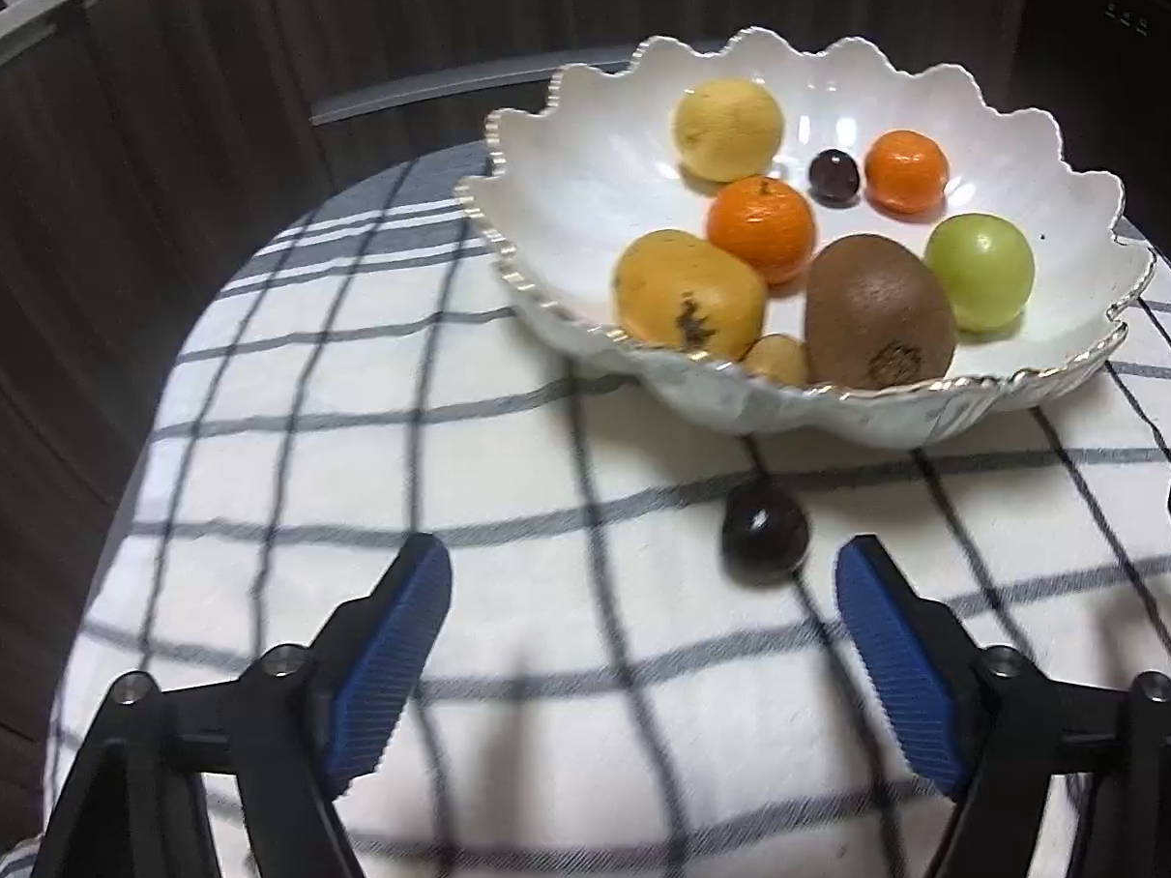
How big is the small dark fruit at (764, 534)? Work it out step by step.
Real span ≈ 2.8 cm
Opposite edges: (757, 578), (774, 483)
Span in the image = √((774 - 757)² + (578 - 483)²) = 97 px
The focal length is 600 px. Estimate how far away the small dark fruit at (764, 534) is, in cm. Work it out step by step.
Distance from the camera = focal length · real span / span in the image = 600 · 2.8 / 97 = 17.3 cm
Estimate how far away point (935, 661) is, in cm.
7.2
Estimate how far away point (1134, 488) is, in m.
0.173
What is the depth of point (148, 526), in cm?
18.8
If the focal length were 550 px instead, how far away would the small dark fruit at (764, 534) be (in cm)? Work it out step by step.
Distance from the camera = focal length · real span / span in the image = 550 · 2.8 / 97 = 15.9 cm
